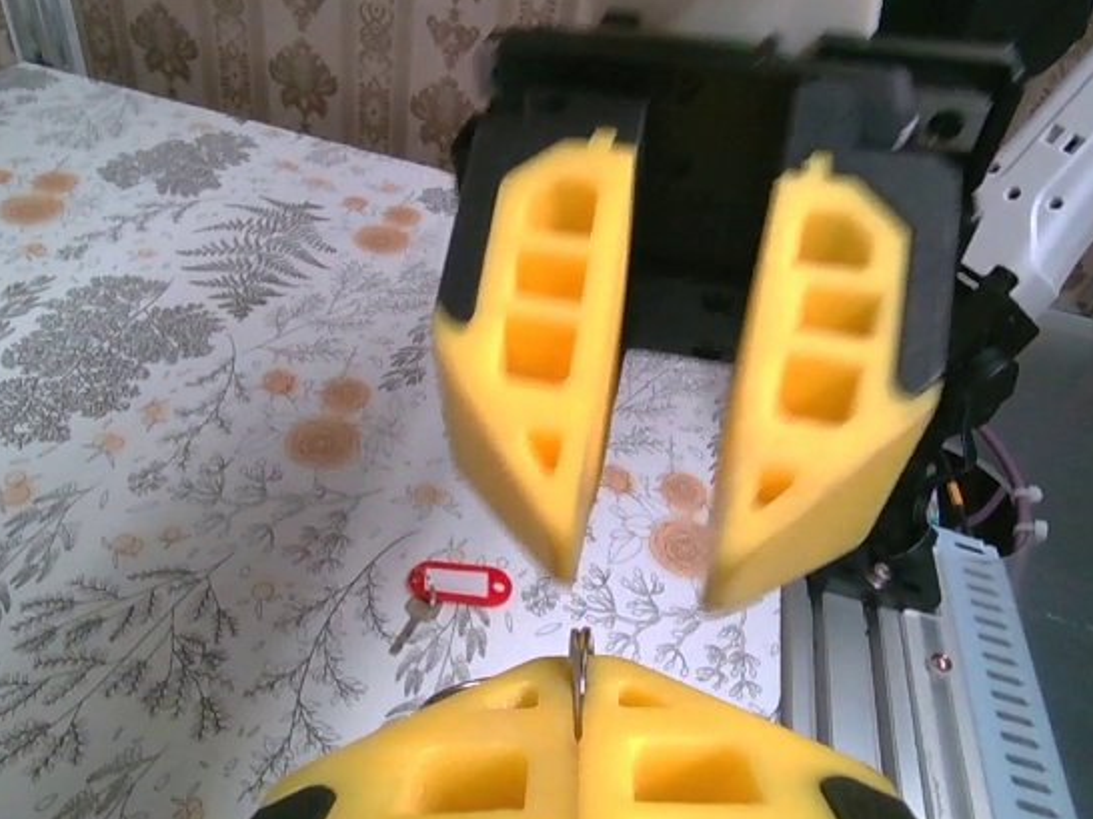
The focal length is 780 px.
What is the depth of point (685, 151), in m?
0.141
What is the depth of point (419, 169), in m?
0.681
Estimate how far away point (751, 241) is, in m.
0.152
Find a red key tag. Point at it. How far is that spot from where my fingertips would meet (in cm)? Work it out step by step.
Where the fingertips would meet: pixel (576, 695), depth ≈ 9.4 cm
Red key tag: pixel (459, 583), depth ≈ 36.7 cm
Ahead = object depth - fingertip depth = 36.7 - 9.4 = 27.3 cm
Right of the fingertips ≈ -5.0 cm
Down from the fingertips ≈ 4.7 cm
Total distance = √(ahead² + right² + down²) = √(27.3² + (-5.0)² + 4.7²) = 28.1 cm
